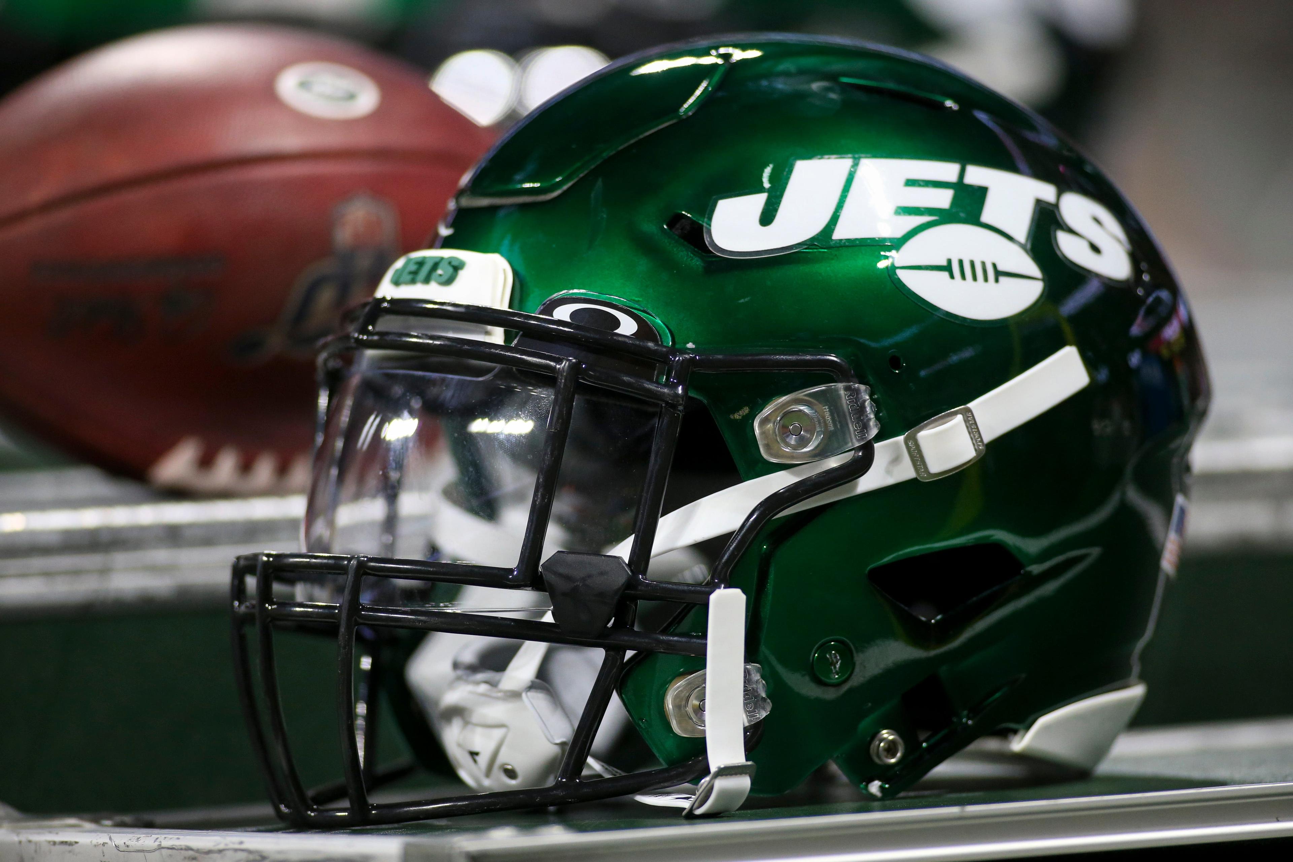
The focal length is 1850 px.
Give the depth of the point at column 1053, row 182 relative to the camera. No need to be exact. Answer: The point at column 1053, row 182 sits about 63 centimetres away.
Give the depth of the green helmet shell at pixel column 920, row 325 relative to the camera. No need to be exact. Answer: The green helmet shell at pixel column 920, row 325 sits about 59 centimetres away.
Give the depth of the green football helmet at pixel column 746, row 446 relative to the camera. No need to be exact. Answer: The green football helmet at pixel column 746, row 446 sits about 58 centimetres away.
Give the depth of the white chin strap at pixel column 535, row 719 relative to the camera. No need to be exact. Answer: The white chin strap at pixel column 535, row 719 sits about 60 centimetres away.
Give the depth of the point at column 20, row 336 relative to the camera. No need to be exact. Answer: The point at column 20, row 336 sits about 80 centimetres away.
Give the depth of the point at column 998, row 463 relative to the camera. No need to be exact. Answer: The point at column 998, row 463 sits about 59 centimetres away.
